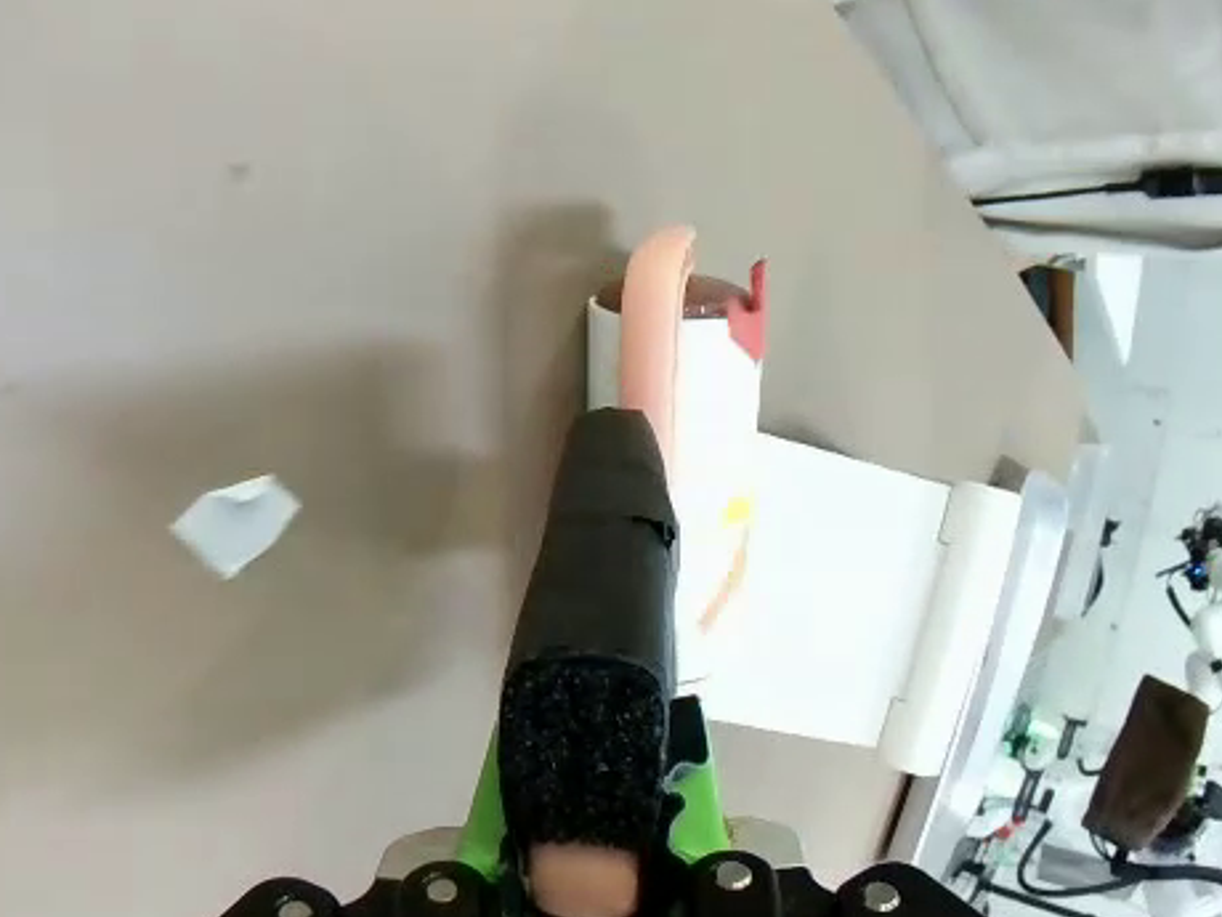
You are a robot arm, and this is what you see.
Of the small white paper scrap and the table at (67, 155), which is a longer way from the camera?
A. the small white paper scrap B. the table
Answer:
A
In the real world, how wide is the small white paper scrap?
A. 2.2 centimetres B. 3.6 centimetres
Answer:
A
